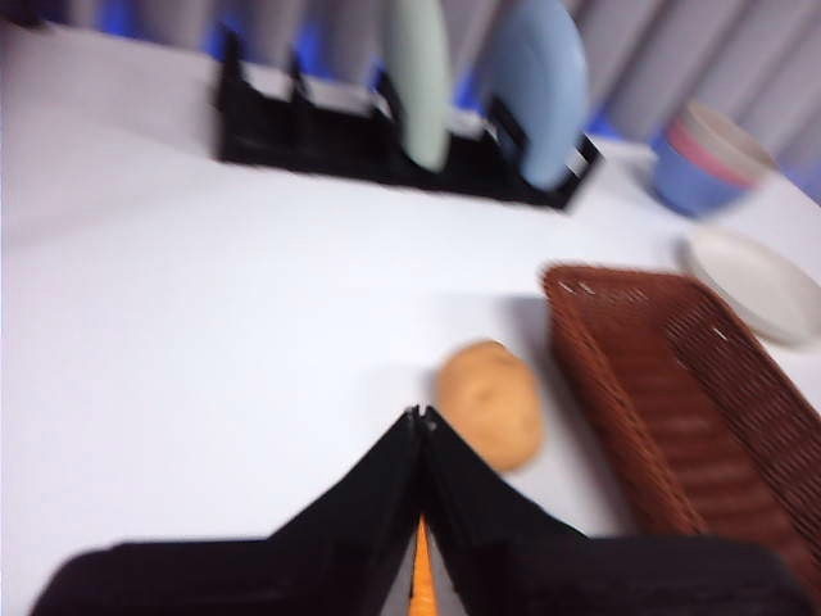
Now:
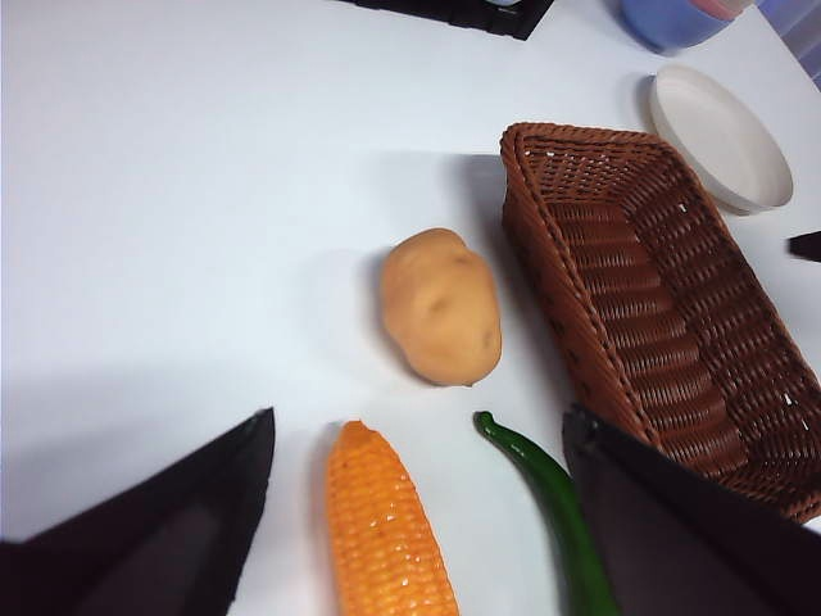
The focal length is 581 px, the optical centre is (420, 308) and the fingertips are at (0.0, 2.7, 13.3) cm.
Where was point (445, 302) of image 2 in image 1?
[489, 393]
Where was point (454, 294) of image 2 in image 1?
[497, 386]
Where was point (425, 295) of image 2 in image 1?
[471, 388]
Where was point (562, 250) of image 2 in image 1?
[602, 365]
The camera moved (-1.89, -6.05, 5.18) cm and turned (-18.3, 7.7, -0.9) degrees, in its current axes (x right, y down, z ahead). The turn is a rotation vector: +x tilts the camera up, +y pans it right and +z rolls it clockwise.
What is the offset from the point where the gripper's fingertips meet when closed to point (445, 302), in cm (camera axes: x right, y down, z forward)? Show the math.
Same point in image 1: (489, 393)
Lens distortion: small
Without the rotation = (489, 393) rotated by (18.3, -7.7, 0.9) degrees = (410, 206)
Shift in y = 206 - 302 = -96 px
Pixels from centre = 206 - 308 = -102 px
Depth = (focal length * move down - pixels from centre * move ahead) / shift = (581 * (-6.05) - (-102) * 5.18) / (-96) = (-3515.05 - (-528.36)) / (-96) = -2986.69 / (-96) = 31.1 cm
Right of the camera = (x - centre x) * depth / focal length = (445 - 420) * 31.1 / 581 = 1.3 cm
Down from the camera = (y - centre y) * depth / focal length = (302 - 308) * 31.1 / 581 = -0.3 cm
From the fingertips = (right, down, depth) - fingertips = (1.3, -0.3, 31.1) - (0.0, 2.7, 13.3) = (1.3, -3.0, 17.8) cm
Between the fingers? no
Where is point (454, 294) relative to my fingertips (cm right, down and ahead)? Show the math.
Same point in image 1: (497, 386)
Lens distortion: small
Without the rotation = (497, 386) rotated by (18.3, -7.7, 0.9) degrees = (418, 199)
Shift in y = 199 - 294 = -95 px
Pixels from centre = 199 - 308 = -109 px
Depth = (focal length * move down - pixels from centre * move ahead) / shift = (581 * (-6.05) - (-109) * 5.18) / (-95) = (-3515.05 - (-564.62)) / (-95) = -2950.43 / (-95) = 31.1 cm
Right of the camera = (x - centre x) * depth / focal length = (454 - 420) * 31.1 / 581 = 1.8 cm
Down from the camera = (y - centre y) * depth / focal length = (294 - 308) * 31.1 / 581 = -0.7 cm
From the fingertips = (right, down, depth) - fingertips = (1.8, -0.7, 31.1) - (0.0, 2.7, 13.3) = (1.8, -3.4, 17.8) cm
Between the fingers? no
